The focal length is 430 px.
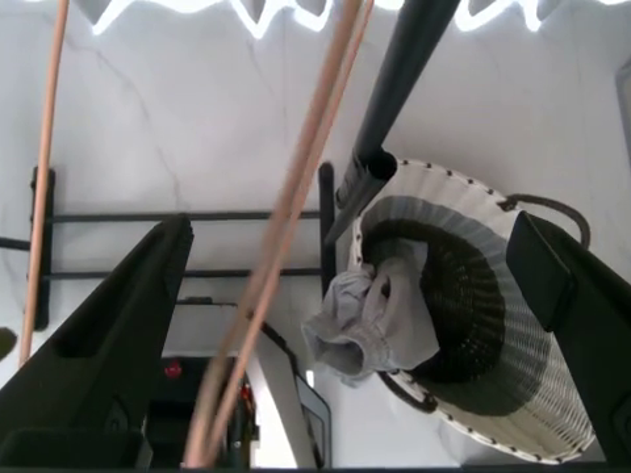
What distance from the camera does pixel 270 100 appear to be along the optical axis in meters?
1.08

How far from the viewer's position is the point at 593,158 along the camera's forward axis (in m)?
1.08

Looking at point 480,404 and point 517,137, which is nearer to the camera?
point 480,404

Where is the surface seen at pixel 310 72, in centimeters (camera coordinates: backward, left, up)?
(-108.5, 1.3, 41.8)

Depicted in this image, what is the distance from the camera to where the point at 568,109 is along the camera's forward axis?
1095mm

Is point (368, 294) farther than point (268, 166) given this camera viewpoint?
No

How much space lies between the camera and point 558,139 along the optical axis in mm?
1087

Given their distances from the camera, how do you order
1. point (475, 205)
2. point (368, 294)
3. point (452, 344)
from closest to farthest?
point (368, 294) → point (475, 205) → point (452, 344)

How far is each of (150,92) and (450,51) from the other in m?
0.78

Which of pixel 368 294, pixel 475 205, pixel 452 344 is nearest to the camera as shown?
pixel 368 294

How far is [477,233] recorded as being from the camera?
819 millimetres

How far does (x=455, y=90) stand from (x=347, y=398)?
2.715 feet

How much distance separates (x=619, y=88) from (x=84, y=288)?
148.0 cm

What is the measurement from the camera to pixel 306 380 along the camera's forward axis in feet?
3.39

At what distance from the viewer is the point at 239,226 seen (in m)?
1.06

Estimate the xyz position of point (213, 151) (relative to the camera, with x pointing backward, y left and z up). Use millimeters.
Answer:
(-1072, 258, 213)

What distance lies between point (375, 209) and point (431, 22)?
2.147 ft

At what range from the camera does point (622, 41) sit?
3.652ft

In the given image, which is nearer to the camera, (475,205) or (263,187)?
(475,205)

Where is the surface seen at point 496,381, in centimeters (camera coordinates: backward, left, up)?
(-83.3, -35.7, -28.7)

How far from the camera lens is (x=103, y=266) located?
1051 millimetres

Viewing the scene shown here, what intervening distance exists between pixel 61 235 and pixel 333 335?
81.7 cm

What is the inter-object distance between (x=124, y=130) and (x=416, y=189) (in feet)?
2.48
